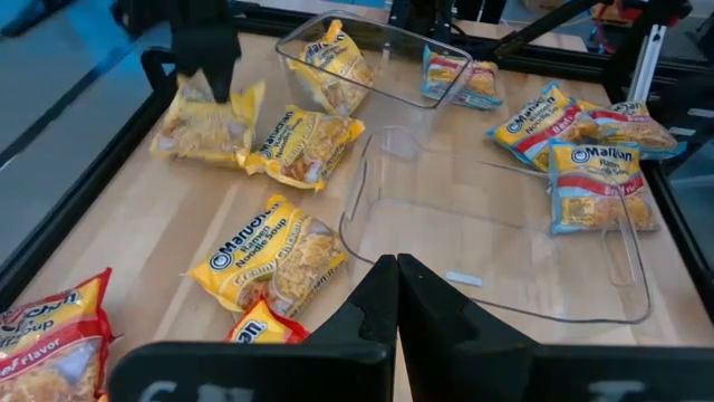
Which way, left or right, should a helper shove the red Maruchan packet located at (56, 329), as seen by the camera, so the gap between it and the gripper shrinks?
Right

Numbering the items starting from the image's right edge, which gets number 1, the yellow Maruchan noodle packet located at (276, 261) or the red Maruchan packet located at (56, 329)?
The yellow Maruchan noodle packet

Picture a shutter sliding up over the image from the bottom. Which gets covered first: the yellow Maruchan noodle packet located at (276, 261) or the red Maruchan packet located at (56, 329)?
The red Maruchan packet

